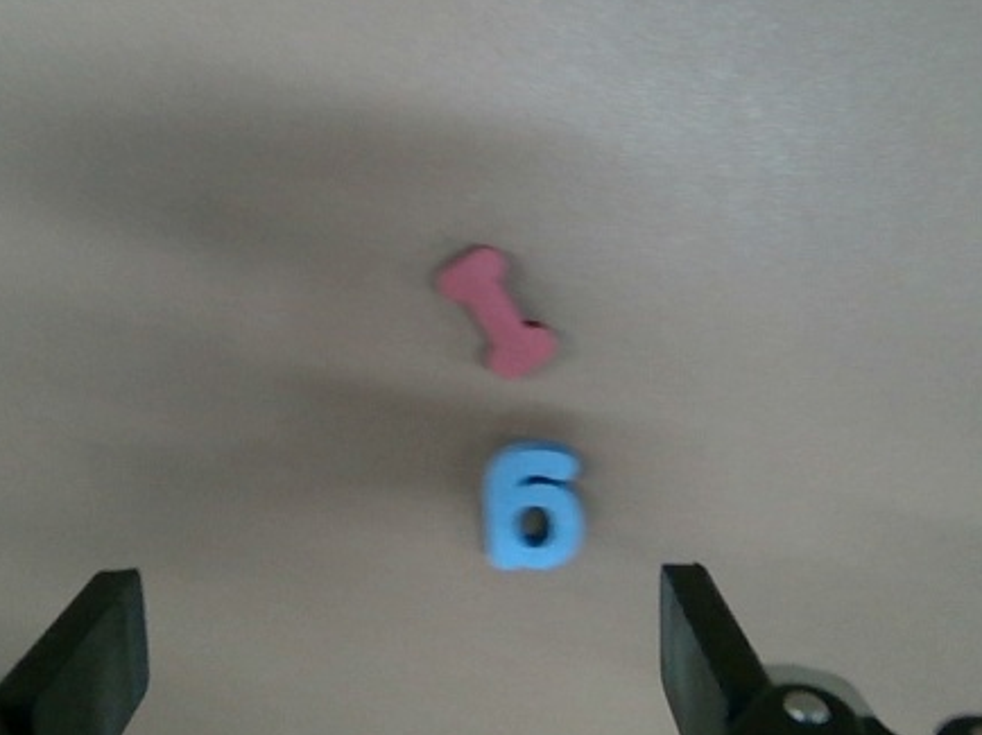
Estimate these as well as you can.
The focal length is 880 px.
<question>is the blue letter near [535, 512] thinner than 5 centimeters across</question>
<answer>yes</answer>
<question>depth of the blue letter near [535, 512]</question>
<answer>Looks like 23.0 centimeters.</answer>
